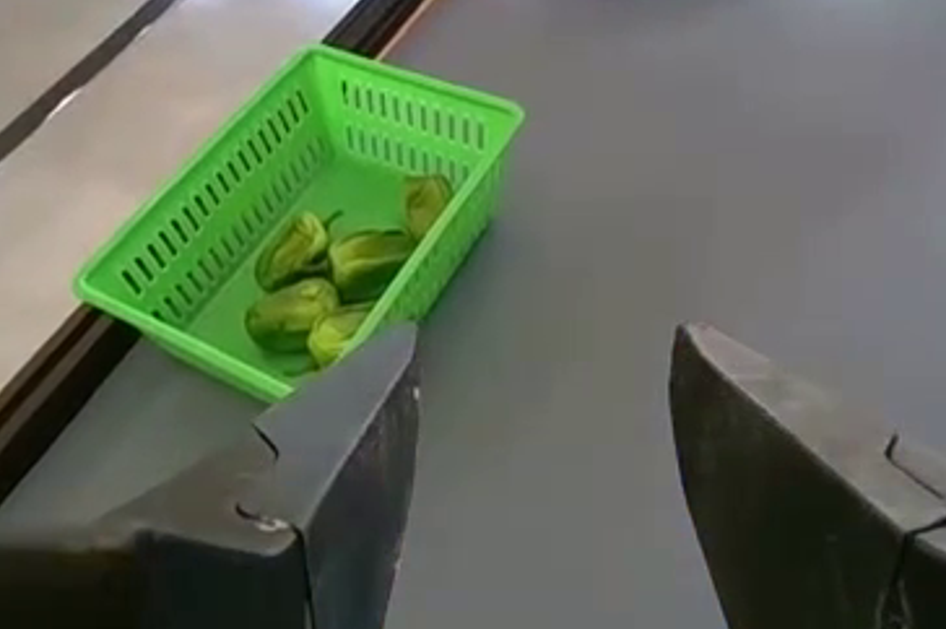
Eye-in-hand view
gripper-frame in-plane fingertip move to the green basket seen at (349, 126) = Left: 7 centimetres, then down: 4 centimetres
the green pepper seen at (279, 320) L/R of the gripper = Left
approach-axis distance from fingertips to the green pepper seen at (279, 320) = 20 centimetres
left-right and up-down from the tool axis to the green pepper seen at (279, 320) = Left: 9 centimetres, then down: 10 centimetres
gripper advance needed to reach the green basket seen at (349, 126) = 29 centimetres
